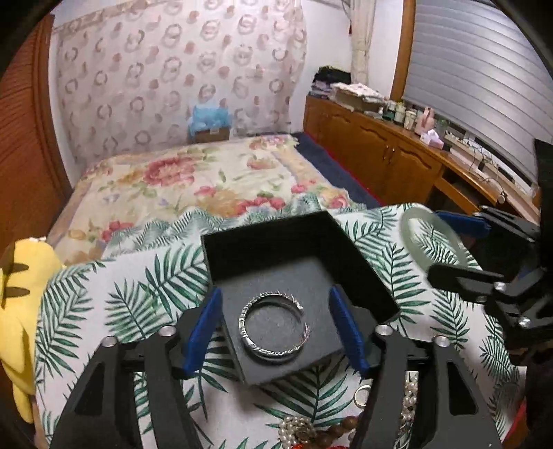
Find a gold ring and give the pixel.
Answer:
[361,395]

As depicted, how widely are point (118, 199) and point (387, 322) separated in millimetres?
991

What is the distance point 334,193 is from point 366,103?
1.059m

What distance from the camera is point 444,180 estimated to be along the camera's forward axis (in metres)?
0.921

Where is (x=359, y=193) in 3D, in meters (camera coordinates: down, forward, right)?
(-0.188, 0.903, 0.375)

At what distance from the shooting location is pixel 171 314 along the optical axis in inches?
6.93

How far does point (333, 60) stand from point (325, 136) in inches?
36.18

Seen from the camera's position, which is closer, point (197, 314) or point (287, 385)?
point (197, 314)

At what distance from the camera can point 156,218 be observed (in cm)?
65.3

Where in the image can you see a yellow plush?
(21, 311)

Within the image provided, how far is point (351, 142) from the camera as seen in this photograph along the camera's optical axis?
5.043 feet

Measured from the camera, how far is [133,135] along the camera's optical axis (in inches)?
55.47

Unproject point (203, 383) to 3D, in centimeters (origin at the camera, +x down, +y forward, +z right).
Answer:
(12.3, 13.7, -6.0)

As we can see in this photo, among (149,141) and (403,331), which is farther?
(149,141)

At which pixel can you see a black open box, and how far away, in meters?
(359, 263), 0.180 meters

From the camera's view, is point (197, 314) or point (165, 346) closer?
point (165, 346)

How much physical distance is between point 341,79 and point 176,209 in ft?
6.275

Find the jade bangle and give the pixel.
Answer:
(415, 238)

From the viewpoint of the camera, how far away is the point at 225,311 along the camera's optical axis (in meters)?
0.186

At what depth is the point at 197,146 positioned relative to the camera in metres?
1.114

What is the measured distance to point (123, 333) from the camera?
151 millimetres

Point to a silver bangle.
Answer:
(273, 326)
